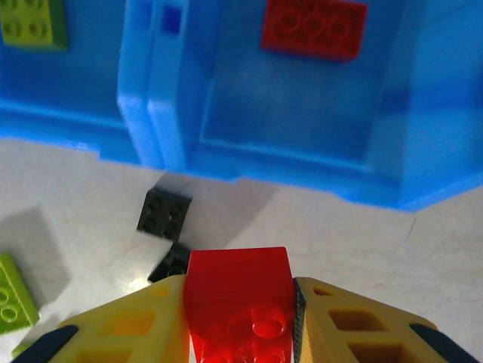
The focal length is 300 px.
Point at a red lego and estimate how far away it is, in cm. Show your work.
Location: (324, 29)
Opposite edges: (265, 20), (362, 34)
Apparent size = sqrt((362 - 265)^2 + (34 - 20)^2) = 98 px
True size: about 6.6 cm
Depth = focal length * true size / apparent size = 300 * 6.6 / 98 = 20.2 cm
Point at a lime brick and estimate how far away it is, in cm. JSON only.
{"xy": [19, 313], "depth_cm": 23.8}
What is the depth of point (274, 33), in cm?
19.3
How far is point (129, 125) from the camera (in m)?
0.13
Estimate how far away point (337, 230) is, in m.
0.24
